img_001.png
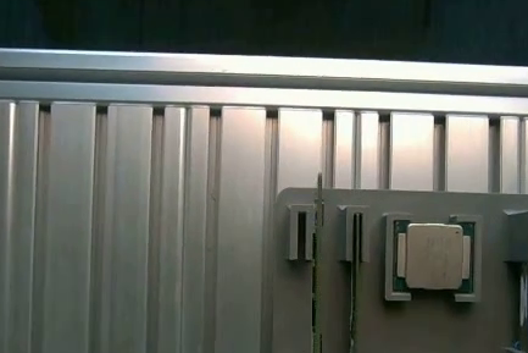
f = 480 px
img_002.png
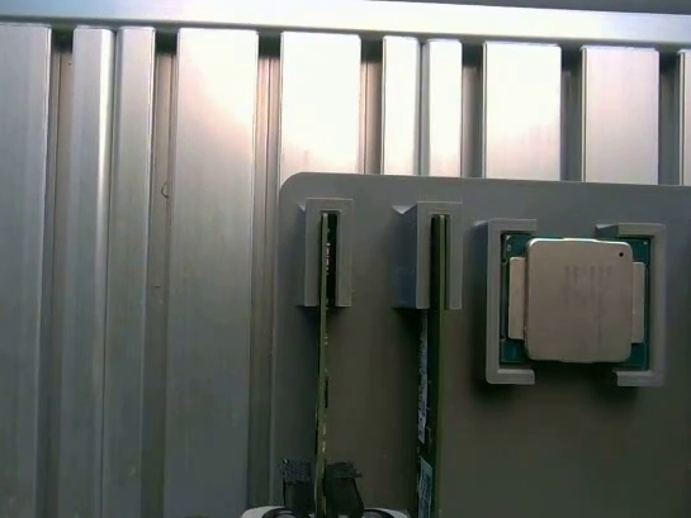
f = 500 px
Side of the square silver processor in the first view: right.
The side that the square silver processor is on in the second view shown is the right.
